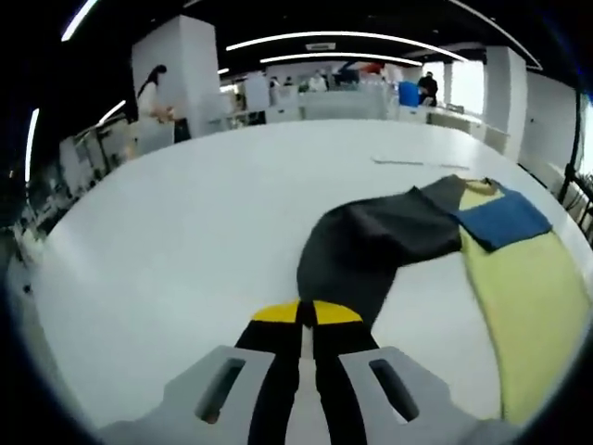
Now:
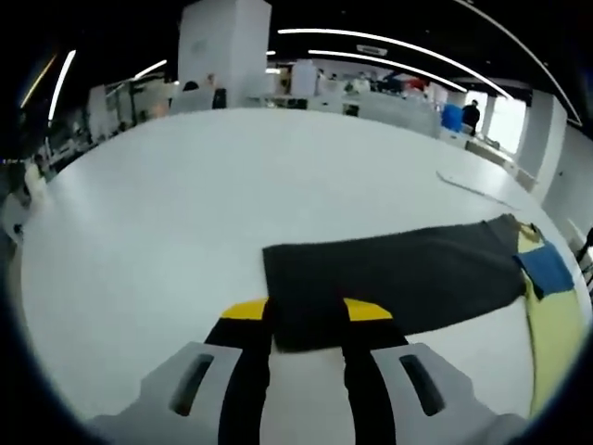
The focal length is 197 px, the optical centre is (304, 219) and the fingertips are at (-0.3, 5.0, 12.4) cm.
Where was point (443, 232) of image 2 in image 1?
[368, 208]
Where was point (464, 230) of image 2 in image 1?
[389, 202]
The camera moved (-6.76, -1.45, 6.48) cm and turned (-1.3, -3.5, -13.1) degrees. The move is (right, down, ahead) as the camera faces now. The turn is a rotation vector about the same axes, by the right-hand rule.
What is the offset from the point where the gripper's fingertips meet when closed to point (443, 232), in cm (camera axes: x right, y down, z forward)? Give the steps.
Match in image 1: (368, 208)
Lens distortion: too large to triangulate
Depth ~ 20.4 cm
Right of the camera ~ 17.5 cm
Down from the camera ~ 1.6 cm
From the fingertips = (right, down, depth) - fingertips = (17.5, 1.6, 20.4) - (-0.3, 5.0, 12.4) = (17.8, -3.4, 8.0) cm
Between the fingers? no
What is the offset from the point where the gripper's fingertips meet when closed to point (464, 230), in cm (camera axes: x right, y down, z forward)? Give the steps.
Match in image 1: (389, 202)
Lens distortion: too large to triangulate
Depth ~ 20.8 cm
Right of the camera ~ 22.3 cm
Down from the camera ~ 1.5 cm
From the fingertips = (right, down, depth) - fingertips = (22.3, 1.5, 20.8) - (-0.3, 5.0, 12.4) = (22.6, -3.5, 8.4) cm
Between the fingers? no
